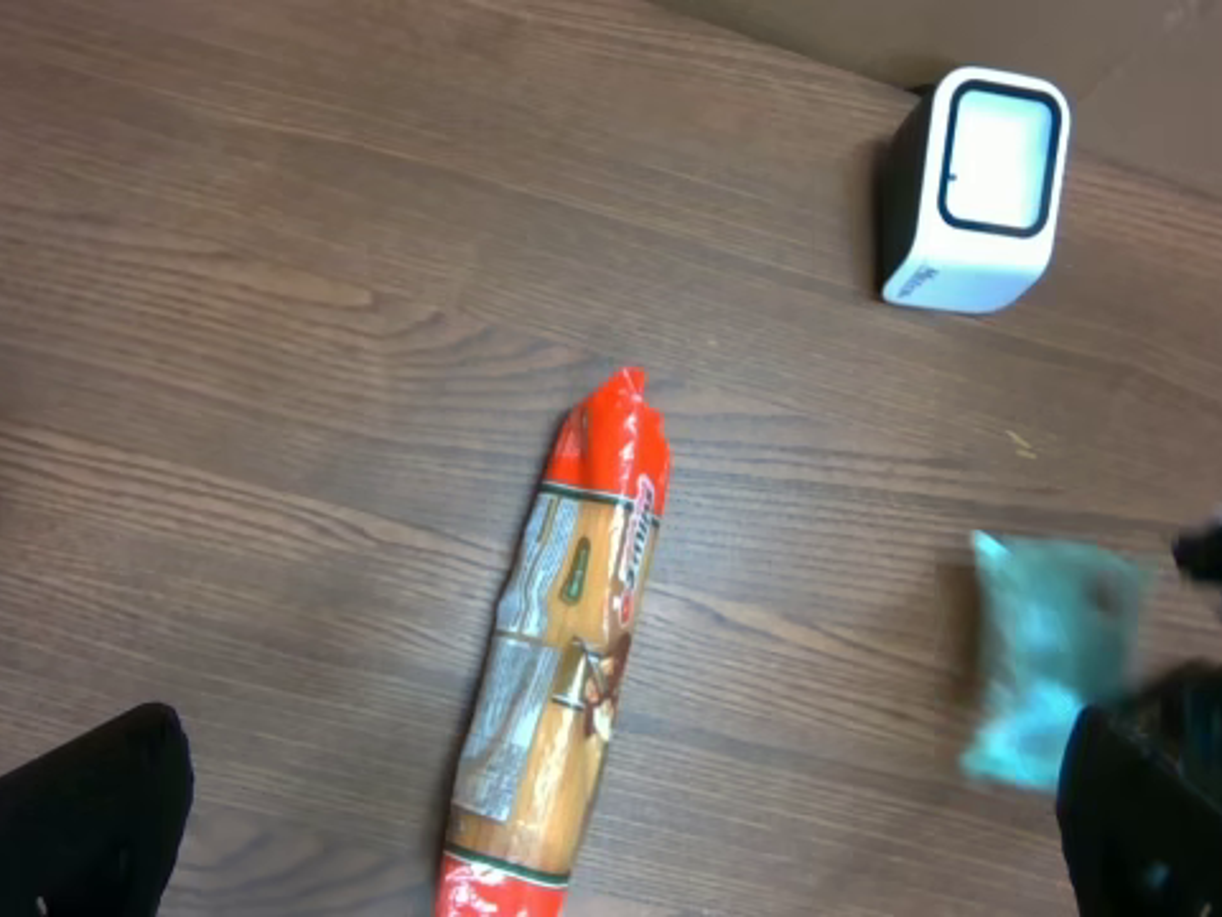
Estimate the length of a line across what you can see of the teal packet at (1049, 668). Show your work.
Real span ≈ 14.3 cm
Edge pixels: (1037, 787), (1062, 541)
Apparent span = √((1062 - 1037)² + (787 - 541)²) = 247 px
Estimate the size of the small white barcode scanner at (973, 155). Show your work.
Real span ≈ 13.8 cm
Edge pixels: (952, 309), (985, 69)
Apparent span = √((985 - 952)² + (309 - 69)²) = 242 px
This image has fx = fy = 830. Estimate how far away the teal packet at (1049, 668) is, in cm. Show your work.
Depth = focal length × real span / apparent span = 830 × 14.3 / 247 = 48.1 cm
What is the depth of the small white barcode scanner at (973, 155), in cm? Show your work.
Depth = focal length × real span / apparent span = 830 × 13.8 / 242 = 47.3 cm
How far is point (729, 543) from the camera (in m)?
0.475
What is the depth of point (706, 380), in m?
0.495
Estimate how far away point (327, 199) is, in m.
0.474
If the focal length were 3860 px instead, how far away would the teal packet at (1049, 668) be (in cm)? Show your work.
Depth = focal length × real span / apparent span = 3860 × 14.3 / 247 = 223.5 cm
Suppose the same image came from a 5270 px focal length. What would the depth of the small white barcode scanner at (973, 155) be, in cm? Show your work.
Depth = focal length × real span / apparent span = 5270 × 13.8 / 242 = 300.5 cm
